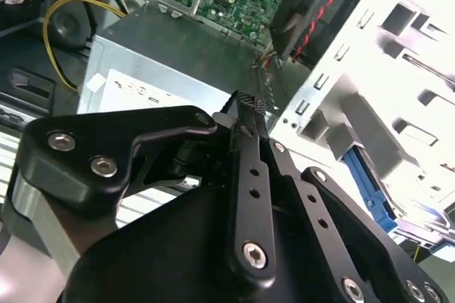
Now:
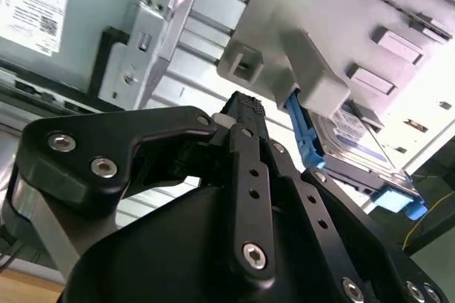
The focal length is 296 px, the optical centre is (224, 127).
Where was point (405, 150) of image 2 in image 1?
[439, 189]
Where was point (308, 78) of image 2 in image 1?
[383, 155]
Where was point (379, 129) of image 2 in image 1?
[423, 177]
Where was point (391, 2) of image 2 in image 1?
[441, 74]
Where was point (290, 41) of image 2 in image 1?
[348, 102]
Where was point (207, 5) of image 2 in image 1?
hidden
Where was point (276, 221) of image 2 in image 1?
on the gripper
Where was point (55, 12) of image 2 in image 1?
hidden
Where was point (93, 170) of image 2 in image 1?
on the gripper
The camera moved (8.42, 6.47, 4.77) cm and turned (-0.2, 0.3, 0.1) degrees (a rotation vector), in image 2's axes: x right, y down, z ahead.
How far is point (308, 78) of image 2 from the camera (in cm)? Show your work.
Same point in image 1: (383, 155)
Lens distortion: small
Without the rotation = (383, 155) rotated by (0.2, -0.3, -0.1) degrees = (381, 154)
Disparity in y = 154 - 78 = 76 px
Pixels from centre = 154 - 127 = 27 px
Depth = (focal length * move down - pixels from centre * move ahead) / disparity = (296 * 6.47 - 27 * 4.77) / 76 = (1915.12 - 128.79) / 76 = 1786.33 / 76 = 23.5 cm
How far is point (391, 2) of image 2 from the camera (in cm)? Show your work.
Same point in image 1: (441, 74)
Lens distortion: small
Without the rotation = (441, 74) rotated by (0.2, -0.3, -0.1) degrees = (439, 73)
Disparity in y = 73 - 2 = 71 px
Pixels from centre = 73 - 127 = -54 px
Depth = (focal length * move down - pixels from centre * move ahead) / disparity = (296 * 6.47 - (-54) * 4.77) / 71 = (1915.12 - (-257.58)) / 71 = 2172.7 / 71 = 30.6 cm
